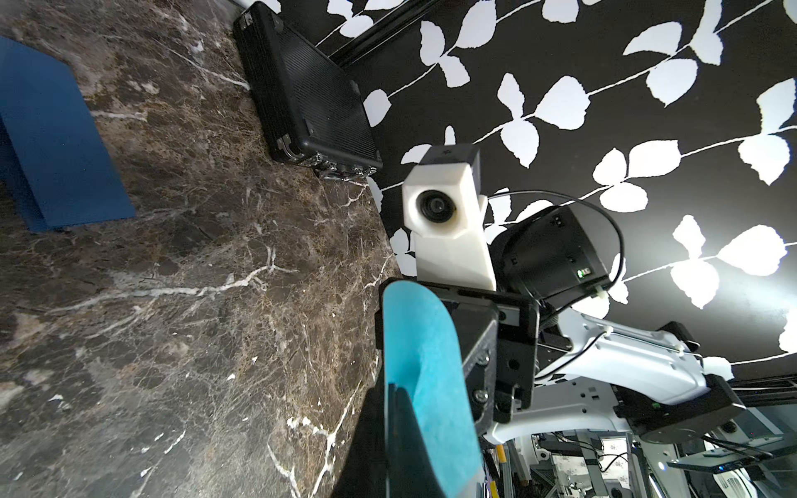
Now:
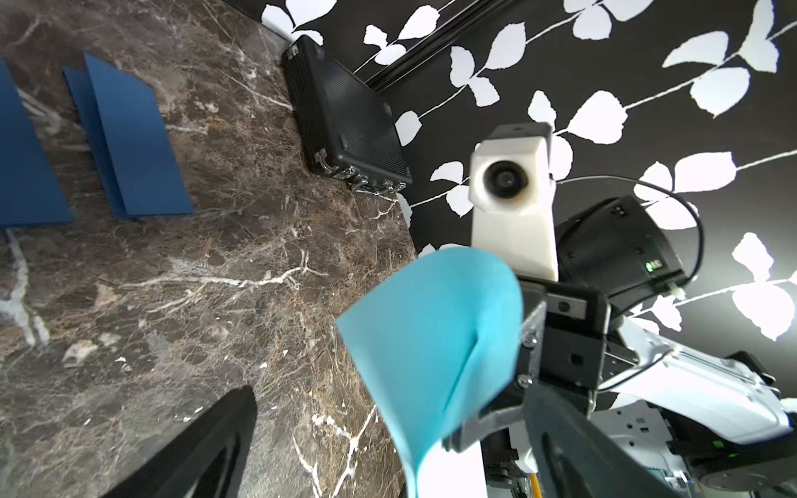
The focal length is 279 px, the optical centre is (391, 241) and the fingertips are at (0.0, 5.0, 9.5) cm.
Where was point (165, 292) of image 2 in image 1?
[108, 312]
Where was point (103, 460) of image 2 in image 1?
out of view
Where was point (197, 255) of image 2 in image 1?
[145, 264]
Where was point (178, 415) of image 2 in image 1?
[134, 447]
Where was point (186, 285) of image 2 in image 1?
[133, 301]
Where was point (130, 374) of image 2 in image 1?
[70, 413]
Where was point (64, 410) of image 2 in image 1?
out of view
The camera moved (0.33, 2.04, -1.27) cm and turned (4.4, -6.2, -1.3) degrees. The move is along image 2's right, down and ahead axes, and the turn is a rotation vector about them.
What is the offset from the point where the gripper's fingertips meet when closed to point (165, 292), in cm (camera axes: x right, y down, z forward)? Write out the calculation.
In image 1: (108, 312)
Lens distortion: small
Without the rotation = (108, 312) rotated by (-4.4, 6.2, 1.3) degrees = (157, 322)
Parallax in y = 322 - 292 = 30 px
Pixels from centre = 322 - 241 = 81 px
Depth = (focal length × move down - pixels from centre × move ahead) / parallax = (279 × 2.04 - 81 × (-1.27)) / 30 = (569.16 - (-102.87)) / 30 = 672.03 / 30 = 22.4 cm
Right of the camera ≈ -18.1 cm
Down from the camera ≈ 3.8 cm
Offset = (right, down, depth) - fingertips = (-18.1, 3.8, 22.4) - (0.0, 5.0, 9.5) = (-18.1, -1.2, 12.9) cm
Between the fingers? no
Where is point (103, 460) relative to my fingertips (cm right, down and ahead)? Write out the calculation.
In image 1: out of view, so can't triangulate
Estimated depth ≈ 17.5 cm
Right of the camera ≈ -18.1 cm
Down from the camera ≈ 12.9 cm
Offset = (right, down, depth) - fingertips = (-18.1, 12.9, 17.5) - (0.0, 5.0, 9.5) = (-18.1, 7.9, 8.0) cm
Between the fingers? no
